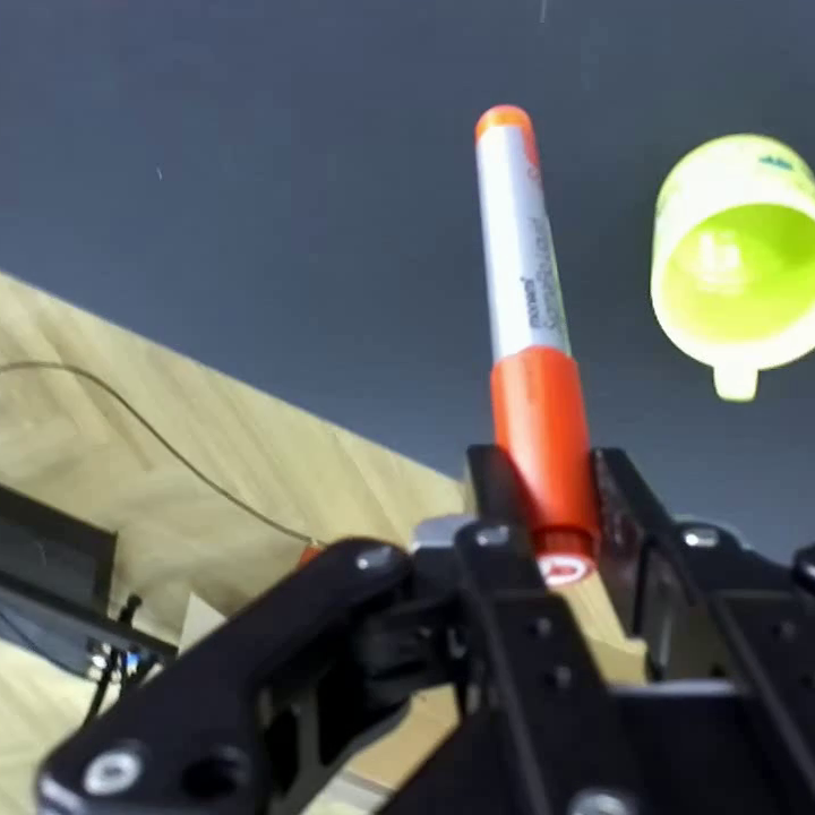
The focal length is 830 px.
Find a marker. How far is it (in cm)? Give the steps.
Position in the image: (538, 405)
Edge pixels: (494, 351), (567, 340)
Size in pixels = sqrt((567 - 494)^2 + (351 - 340)^2) = 74 px
Real size ≈ 1.6 cm
Depth = focal length * real size / size in pixels = 830 * 1.6 / 74 = 17.9 cm
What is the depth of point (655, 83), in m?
0.431
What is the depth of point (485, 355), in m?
0.543
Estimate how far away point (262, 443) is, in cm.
159.5
